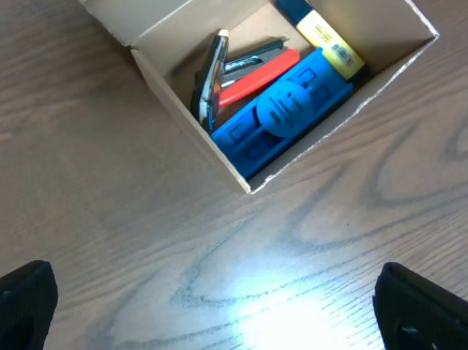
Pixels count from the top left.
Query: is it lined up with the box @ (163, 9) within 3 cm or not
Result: no
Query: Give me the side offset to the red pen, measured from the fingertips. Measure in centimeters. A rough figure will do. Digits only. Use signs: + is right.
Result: 6
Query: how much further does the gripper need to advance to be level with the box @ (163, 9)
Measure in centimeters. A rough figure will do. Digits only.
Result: 20
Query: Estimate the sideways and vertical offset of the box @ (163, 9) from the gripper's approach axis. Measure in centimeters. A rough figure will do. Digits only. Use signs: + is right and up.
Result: (-4, 6)
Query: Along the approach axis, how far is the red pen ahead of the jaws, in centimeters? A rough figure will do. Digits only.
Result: 27
